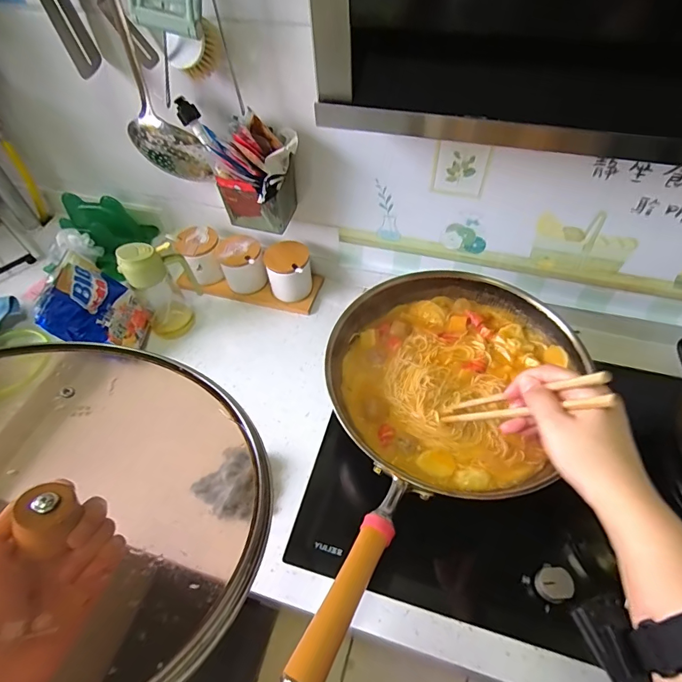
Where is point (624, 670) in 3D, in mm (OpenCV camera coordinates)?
(180, 209, 271)

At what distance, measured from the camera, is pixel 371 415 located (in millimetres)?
547

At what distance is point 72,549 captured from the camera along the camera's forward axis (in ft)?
1.08

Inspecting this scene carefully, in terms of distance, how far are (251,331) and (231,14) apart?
471 mm

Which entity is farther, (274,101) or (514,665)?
(274,101)

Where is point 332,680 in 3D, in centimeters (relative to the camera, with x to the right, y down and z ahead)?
(-2.2, 89.5, 112.4)

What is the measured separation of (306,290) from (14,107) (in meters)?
0.62

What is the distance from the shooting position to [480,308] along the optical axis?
0.65 metres

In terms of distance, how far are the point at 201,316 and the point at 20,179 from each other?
46.7 centimetres

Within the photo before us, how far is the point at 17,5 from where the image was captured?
0.69 m

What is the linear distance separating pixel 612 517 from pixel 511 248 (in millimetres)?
496

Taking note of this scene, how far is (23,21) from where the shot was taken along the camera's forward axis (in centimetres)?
70.3

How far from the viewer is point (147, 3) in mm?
502

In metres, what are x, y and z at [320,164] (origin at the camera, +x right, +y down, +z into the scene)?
(-0.033, -0.288, 0.694)

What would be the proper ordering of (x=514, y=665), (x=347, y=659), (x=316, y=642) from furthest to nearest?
(x=347, y=659) → (x=514, y=665) → (x=316, y=642)

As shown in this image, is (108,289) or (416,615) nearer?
(416,615)

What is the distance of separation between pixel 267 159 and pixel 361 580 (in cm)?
54.4

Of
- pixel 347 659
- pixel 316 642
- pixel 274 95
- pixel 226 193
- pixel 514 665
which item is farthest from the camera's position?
pixel 347 659

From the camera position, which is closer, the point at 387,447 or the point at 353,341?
the point at 387,447

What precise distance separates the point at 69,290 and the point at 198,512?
0.38 meters

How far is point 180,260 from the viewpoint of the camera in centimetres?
71.6

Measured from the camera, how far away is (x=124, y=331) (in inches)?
28.68

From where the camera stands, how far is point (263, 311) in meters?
0.81
